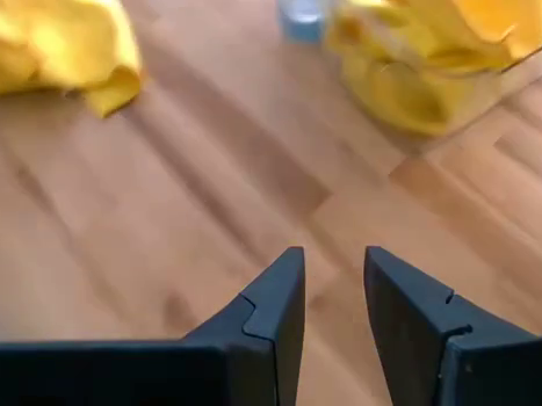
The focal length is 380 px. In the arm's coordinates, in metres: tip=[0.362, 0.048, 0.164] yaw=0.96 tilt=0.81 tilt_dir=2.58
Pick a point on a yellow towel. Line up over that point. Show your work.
Yellow towel: pixel (22, 40)
Going straight down, the gripper lands at: (332, 332)
Gap right in the picture ≈ -0.268 m
Gap up in the picture ≈ 0.242 m
Picture right, in the arm's axes = (cos(yaw), sin(yaw)) = (cos(0.96), sin(0.96)) = (0.574, 0.819)
Picture up, in the arm's axes = (-sin(yaw), cos(yaw)) = (-0.819, 0.574)
Move = gap right × picture right + gap up × picture up = -0.268 × (0.574, 0.819) + 0.242 × (-0.819, 0.574) = (-0.352, -0.081) m
New position = tip + move = (0.362, 0.048) + (-0.352, -0.081) = (0.010, -0.033) m
Distance to move = √((-0.352)² + (-0.081)²) = 0.361 m
Lined up already (within 0.02 m)? 0.361 ≥ 0.02, so no
